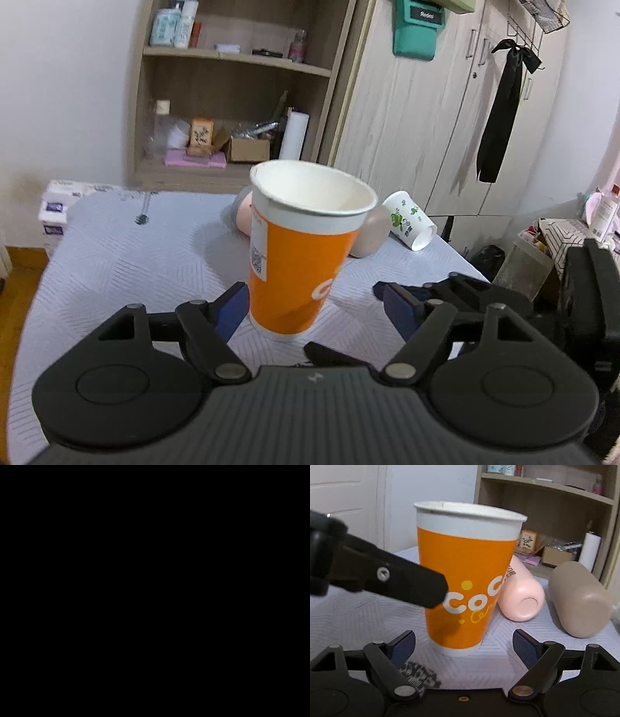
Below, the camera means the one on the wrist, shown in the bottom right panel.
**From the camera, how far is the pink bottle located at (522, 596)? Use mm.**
The pink bottle located at (522, 596) sits about 231mm away.

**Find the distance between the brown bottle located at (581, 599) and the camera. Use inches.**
It's 8.3in away.

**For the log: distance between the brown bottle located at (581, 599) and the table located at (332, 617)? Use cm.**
Roughly 30.9cm.

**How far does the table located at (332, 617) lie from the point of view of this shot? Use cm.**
21.0cm.

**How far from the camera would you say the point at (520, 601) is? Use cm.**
Somewhere near 23.3cm.

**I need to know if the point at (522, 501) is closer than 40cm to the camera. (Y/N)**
N

